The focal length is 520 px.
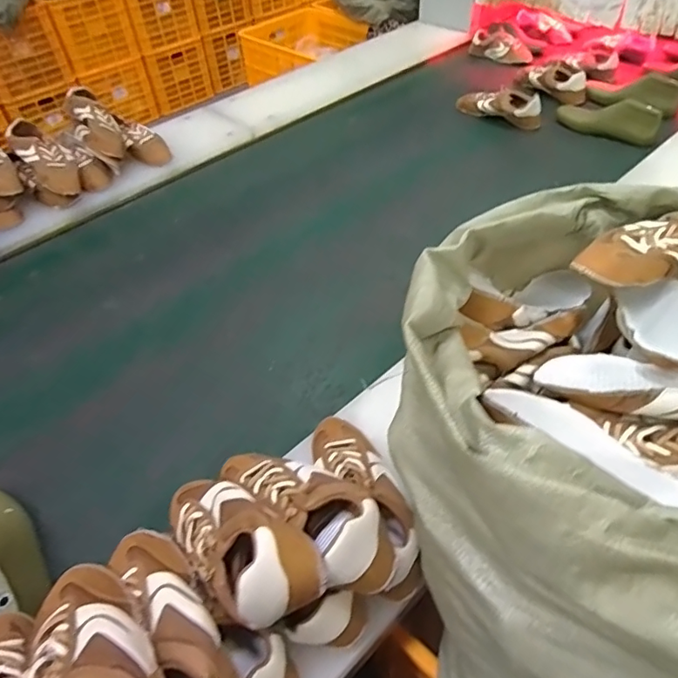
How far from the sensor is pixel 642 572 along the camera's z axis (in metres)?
0.342

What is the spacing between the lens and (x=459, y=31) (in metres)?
1.910

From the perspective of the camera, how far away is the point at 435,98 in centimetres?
156.4

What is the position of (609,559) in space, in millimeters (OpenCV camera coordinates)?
(178, 145, 341)

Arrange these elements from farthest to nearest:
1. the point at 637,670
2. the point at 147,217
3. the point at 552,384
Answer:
the point at 147,217 > the point at 552,384 > the point at 637,670

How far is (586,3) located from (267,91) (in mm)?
991

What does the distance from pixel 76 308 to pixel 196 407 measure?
0.407 m

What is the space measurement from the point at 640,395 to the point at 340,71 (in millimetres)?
1452

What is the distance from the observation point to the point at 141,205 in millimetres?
1237

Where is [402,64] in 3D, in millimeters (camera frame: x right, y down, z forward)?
(214, -929, 1743)

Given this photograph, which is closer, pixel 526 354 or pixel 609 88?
pixel 526 354

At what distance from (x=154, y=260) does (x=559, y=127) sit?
3.741 ft

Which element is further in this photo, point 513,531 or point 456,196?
point 456,196

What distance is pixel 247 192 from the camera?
1.276m

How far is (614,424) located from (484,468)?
0.282 m

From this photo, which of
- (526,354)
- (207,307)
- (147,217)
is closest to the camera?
(526,354)

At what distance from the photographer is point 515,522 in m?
0.364

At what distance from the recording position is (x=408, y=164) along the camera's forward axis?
53.49 inches

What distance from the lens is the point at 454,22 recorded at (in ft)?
6.215

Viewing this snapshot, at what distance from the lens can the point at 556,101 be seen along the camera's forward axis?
1.490m

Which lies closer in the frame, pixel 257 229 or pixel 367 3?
pixel 257 229

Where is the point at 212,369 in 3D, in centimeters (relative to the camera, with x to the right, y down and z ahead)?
(-20.7, 5.0, 85.0)

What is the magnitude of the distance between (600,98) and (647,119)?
24.9cm
